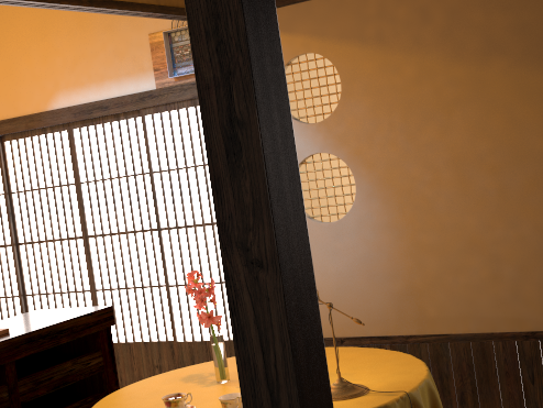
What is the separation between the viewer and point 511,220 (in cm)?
528

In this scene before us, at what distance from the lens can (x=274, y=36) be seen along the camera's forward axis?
1.56m

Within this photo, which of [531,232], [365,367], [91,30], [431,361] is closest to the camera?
[365,367]

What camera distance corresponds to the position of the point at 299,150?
5.85 m

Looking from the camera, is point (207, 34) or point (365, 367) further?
point (365, 367)

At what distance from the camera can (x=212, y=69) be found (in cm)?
152

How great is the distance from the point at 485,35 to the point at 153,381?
8.43ft

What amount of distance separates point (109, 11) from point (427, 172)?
6.42 feet

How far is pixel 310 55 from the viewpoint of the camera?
715cm

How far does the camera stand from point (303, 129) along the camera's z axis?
5.82m

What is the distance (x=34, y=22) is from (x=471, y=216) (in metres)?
3.36

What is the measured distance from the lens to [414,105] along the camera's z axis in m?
5.47

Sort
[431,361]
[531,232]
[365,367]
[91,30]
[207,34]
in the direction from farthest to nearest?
[91,30] → [431,361] → [531,232] → [365,367] → [207,34]

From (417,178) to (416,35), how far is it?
2.62 ft

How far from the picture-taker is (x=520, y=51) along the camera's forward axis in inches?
203

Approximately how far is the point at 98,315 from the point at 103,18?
2629mm

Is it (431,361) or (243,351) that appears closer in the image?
(243,351)

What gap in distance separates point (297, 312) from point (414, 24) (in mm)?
4118

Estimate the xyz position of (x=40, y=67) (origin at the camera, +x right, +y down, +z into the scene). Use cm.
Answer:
(-163, -96, 678)

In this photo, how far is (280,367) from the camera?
5.00 feet

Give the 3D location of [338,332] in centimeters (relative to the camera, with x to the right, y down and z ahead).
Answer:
(39, 76, 587)

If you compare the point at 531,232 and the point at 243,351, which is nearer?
the point at 243,351

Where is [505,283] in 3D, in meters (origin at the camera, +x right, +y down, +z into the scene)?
(1.26, 0.43, 5.34)
